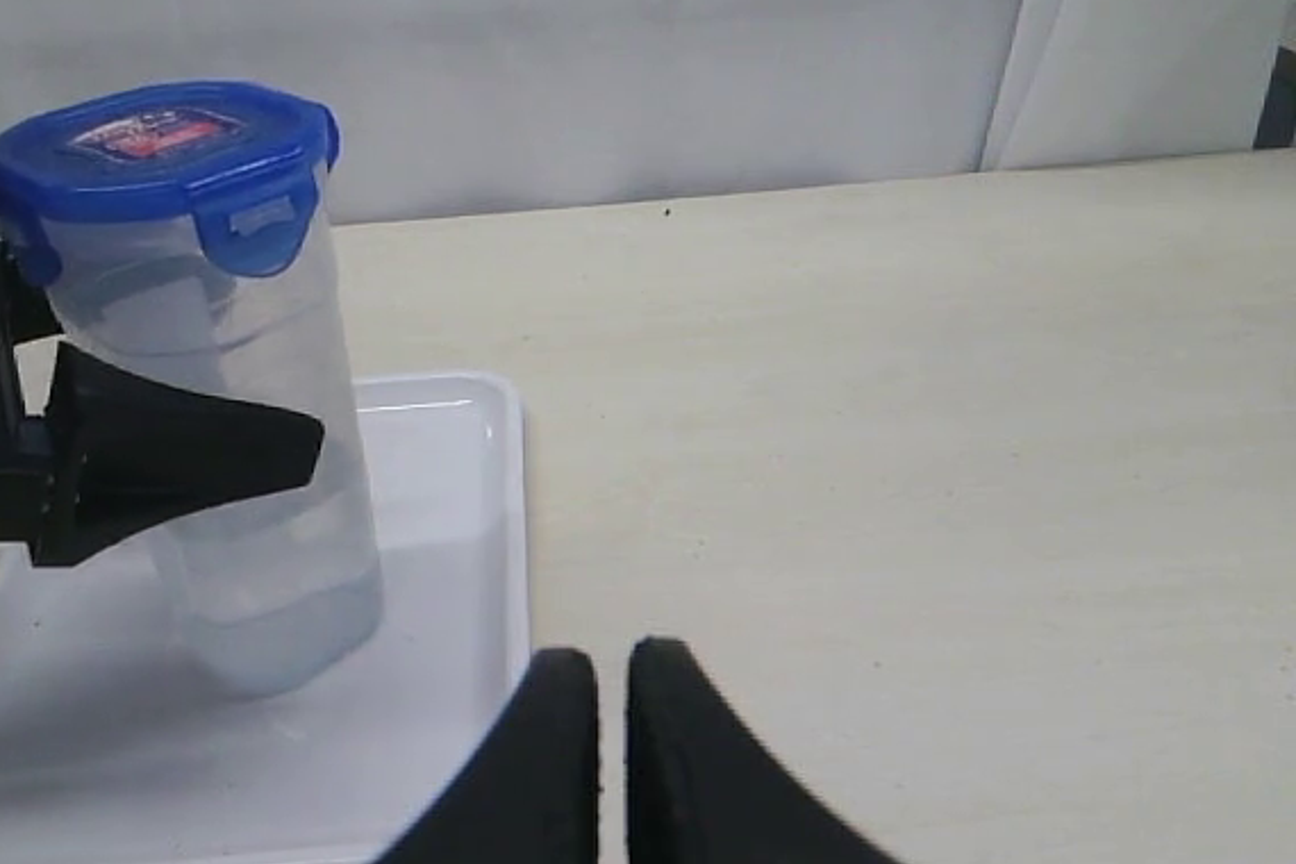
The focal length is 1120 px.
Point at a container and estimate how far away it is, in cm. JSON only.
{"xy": [162, 208], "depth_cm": 26.3}
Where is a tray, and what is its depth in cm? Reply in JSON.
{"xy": [64, 765], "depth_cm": 35.5}
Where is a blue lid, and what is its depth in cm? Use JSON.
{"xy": [221, 155], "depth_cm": 27.4}
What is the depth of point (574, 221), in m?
0.693
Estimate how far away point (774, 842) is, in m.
0.076
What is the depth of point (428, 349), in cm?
56.6
